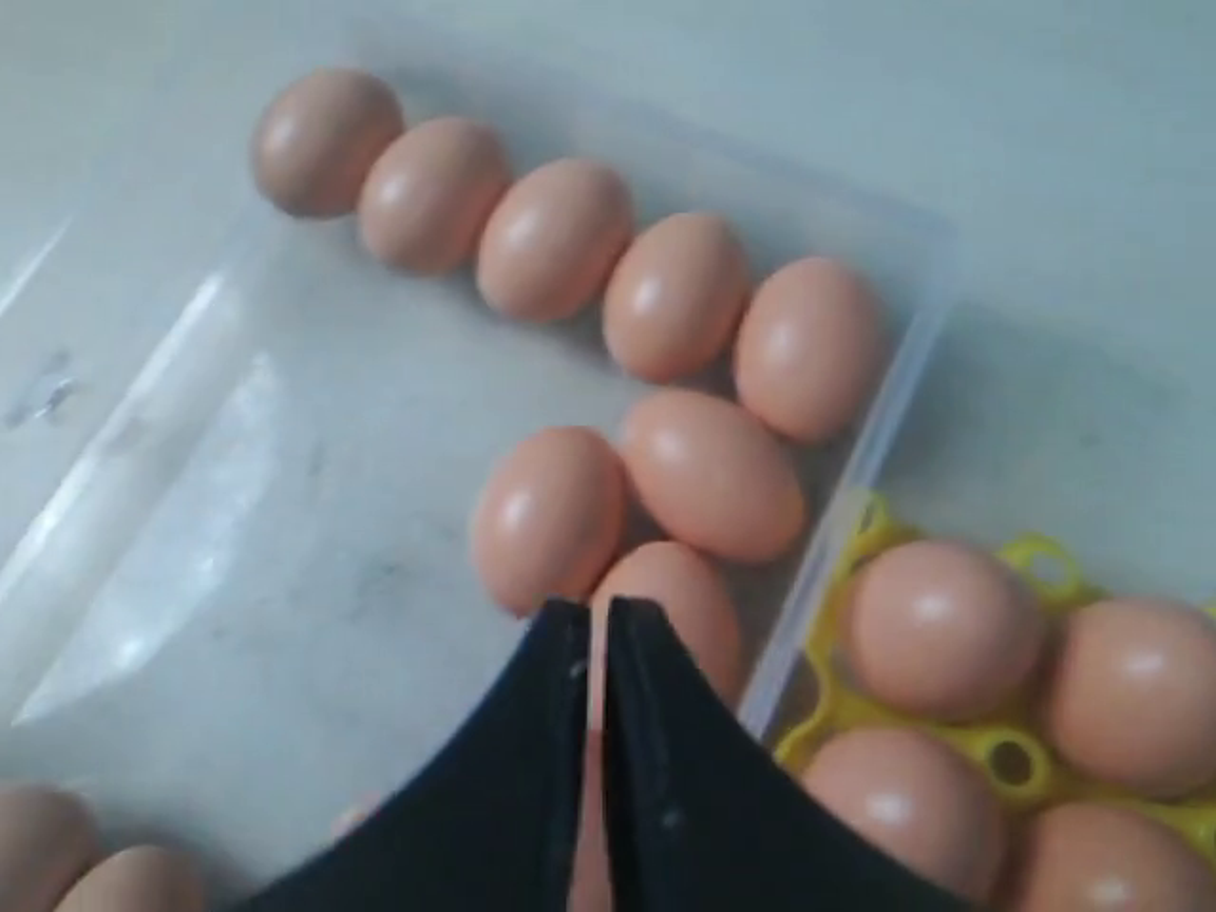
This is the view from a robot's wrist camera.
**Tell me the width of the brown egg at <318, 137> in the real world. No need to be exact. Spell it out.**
Four centimetres

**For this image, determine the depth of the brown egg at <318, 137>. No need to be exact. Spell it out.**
Thirty centimetres

